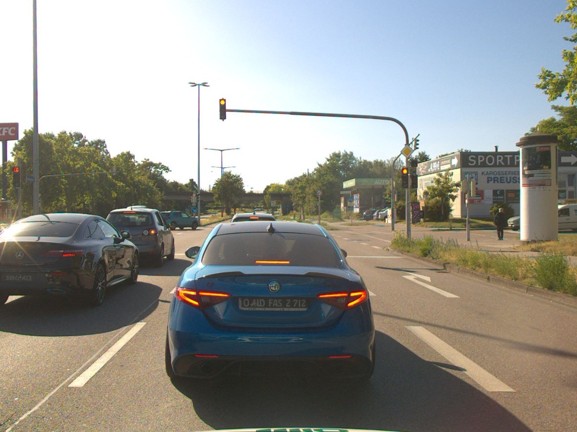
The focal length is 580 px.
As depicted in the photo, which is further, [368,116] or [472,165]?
[472,165]

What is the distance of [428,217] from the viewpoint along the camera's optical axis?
55736mm

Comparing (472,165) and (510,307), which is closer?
(510,307)

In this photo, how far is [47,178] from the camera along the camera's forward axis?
229 feet

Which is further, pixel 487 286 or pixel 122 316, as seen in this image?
pixel 487 286

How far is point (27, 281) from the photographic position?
8.38 metres

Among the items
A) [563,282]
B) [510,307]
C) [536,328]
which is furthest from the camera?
[563,282]

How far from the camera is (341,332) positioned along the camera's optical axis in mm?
4538

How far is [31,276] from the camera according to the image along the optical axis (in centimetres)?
835

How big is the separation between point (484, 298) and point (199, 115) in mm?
52909

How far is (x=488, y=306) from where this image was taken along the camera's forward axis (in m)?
10.1

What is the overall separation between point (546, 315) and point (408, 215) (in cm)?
5497

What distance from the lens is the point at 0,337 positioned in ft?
22.9

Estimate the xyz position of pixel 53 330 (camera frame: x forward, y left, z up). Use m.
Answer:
(7.47, 3.05, -1.42)

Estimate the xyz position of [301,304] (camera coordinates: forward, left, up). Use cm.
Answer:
(463, -10, -67)

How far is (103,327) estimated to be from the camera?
7712 millimetres

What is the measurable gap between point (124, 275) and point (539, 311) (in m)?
7.80

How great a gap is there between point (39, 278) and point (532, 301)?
851cm

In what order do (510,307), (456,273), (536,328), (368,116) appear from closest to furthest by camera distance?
(536,328)
(510,307)
(456,273)
(368,116)

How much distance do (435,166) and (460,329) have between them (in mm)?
57722

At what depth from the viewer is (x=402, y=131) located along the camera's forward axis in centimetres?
2479

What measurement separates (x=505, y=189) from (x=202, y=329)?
5610 cm

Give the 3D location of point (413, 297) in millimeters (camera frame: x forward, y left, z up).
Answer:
(10985, -2329, -1462)
